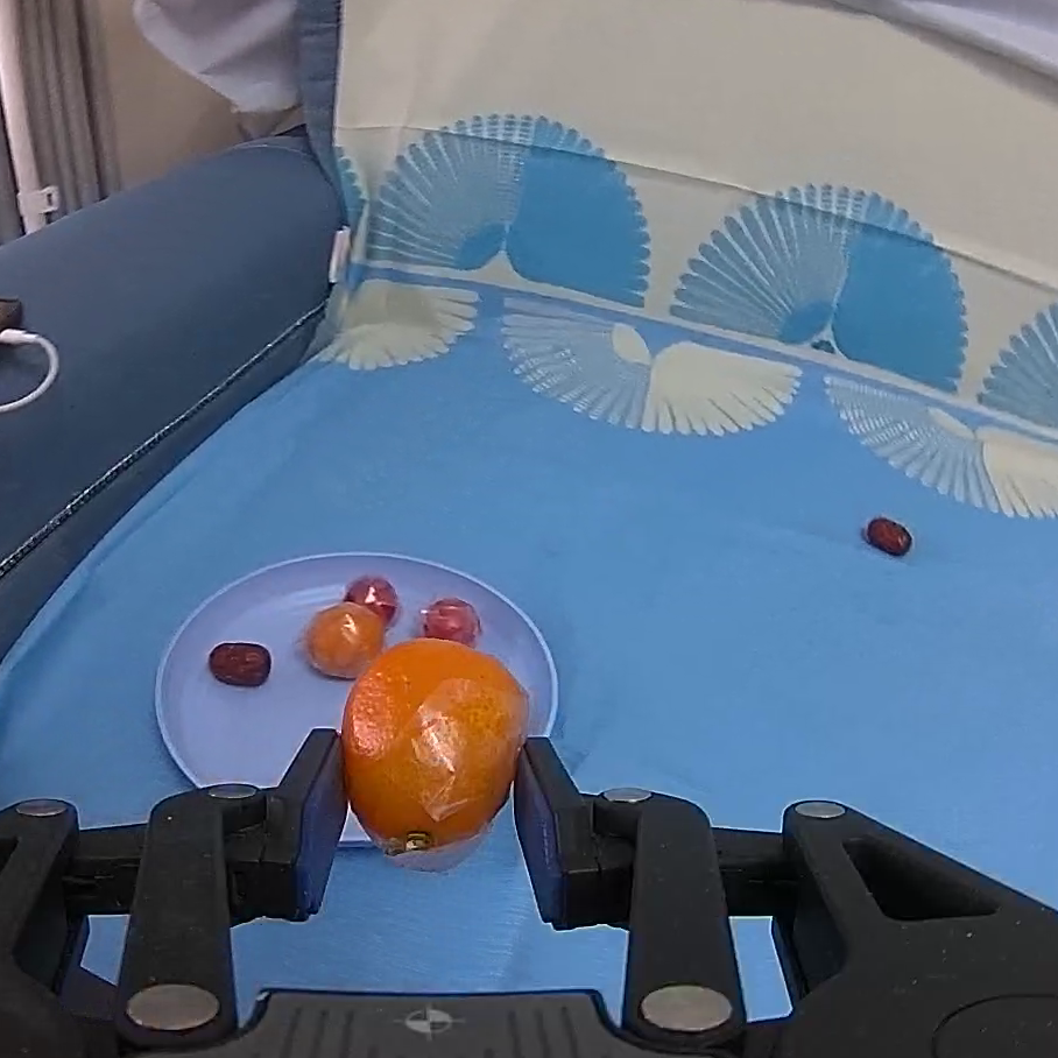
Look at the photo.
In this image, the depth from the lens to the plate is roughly forty-two centimetres.
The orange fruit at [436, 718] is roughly three centimetres across.
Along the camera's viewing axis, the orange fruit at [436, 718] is thirteen centimetres out.
